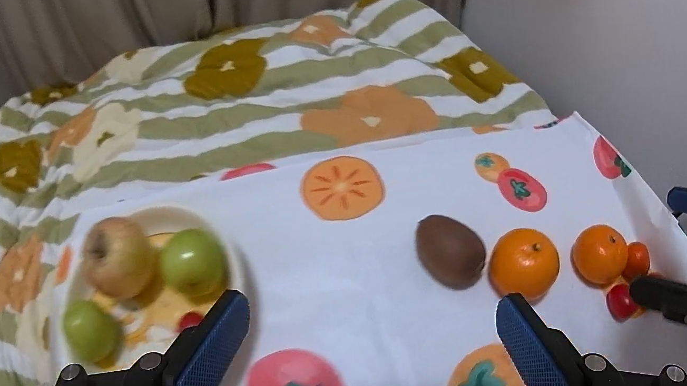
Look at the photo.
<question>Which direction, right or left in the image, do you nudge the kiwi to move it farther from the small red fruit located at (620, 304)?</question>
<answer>left</answer>
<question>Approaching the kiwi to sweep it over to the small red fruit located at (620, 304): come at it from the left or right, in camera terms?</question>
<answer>left</answer>
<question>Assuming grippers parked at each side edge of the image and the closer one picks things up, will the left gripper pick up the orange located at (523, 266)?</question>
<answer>no</answer>
